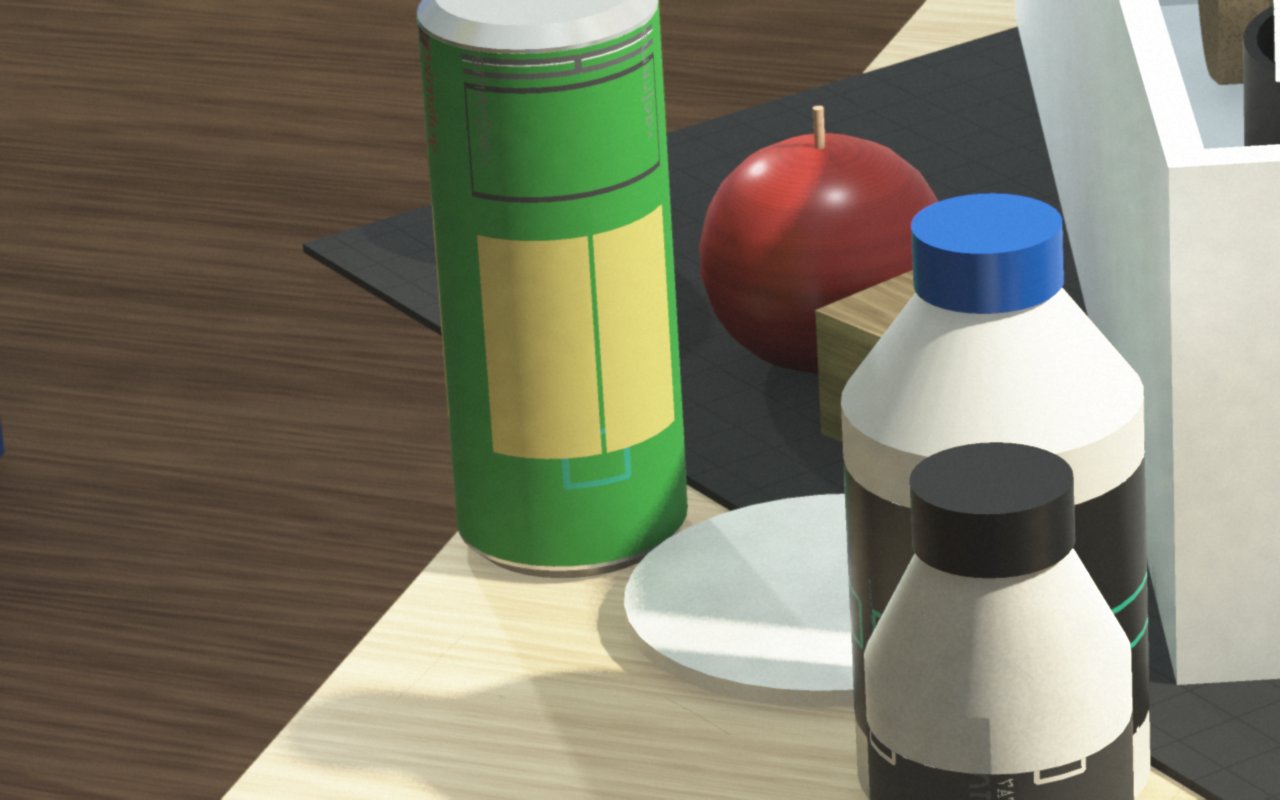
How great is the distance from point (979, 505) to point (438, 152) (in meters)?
0.25

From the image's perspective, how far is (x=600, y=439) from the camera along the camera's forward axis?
1204 mm

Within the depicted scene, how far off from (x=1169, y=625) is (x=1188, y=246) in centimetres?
9.6

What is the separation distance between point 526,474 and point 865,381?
5.68 inches

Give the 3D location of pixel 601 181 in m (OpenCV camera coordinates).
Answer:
(-0.008, -0.048, 1.180)

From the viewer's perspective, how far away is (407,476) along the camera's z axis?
2.91 meters

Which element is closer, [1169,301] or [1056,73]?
[1169,301]

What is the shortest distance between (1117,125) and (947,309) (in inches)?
6.32

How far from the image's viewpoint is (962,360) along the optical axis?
3.502 feet

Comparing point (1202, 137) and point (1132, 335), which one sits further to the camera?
point (1202, 137)

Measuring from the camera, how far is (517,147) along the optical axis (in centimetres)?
117.4

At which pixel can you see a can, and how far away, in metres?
(555,279), 1.186 metres

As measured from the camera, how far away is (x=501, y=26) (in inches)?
45.92

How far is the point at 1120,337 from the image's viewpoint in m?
1.24

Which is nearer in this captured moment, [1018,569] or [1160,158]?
[1018,569]

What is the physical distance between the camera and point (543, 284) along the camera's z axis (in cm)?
118.7

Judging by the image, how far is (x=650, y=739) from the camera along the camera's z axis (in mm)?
1151

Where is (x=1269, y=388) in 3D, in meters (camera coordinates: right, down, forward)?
(0.131, -0.002, 1.126)
